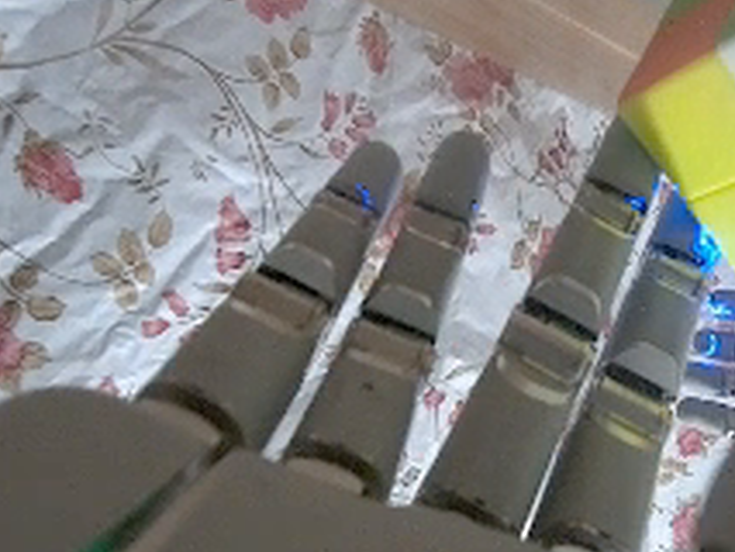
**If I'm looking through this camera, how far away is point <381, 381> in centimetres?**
around 11.8 centimetres

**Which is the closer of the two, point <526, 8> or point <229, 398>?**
point <229, 398>

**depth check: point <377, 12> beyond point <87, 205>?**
yes

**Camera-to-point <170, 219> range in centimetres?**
around 61.5 centimetres

